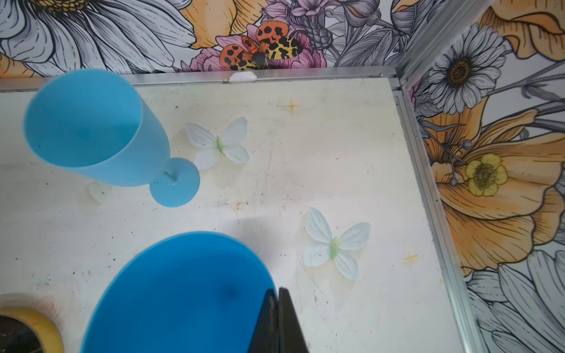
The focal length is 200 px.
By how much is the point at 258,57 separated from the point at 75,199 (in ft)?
1.21

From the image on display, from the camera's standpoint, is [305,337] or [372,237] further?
[372,237]

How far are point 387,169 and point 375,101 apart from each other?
13.0cm

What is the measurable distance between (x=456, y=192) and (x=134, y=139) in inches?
18.96

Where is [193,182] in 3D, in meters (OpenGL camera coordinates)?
(-0.132, 0.006, -0.312)

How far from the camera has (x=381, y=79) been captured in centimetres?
39.0

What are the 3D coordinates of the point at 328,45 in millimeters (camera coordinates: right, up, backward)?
(95, 245, -366)

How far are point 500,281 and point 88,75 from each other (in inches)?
22.18

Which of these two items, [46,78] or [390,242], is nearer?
[390,242]

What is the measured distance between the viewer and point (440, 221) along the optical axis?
37.5cm

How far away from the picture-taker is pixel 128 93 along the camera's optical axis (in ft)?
0.57

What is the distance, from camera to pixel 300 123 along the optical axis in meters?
0.35

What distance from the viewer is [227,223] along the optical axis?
0.990 ft

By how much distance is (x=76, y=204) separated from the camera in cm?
29.2

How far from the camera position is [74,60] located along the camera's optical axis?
0.34 m

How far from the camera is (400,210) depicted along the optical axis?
32.8 cm
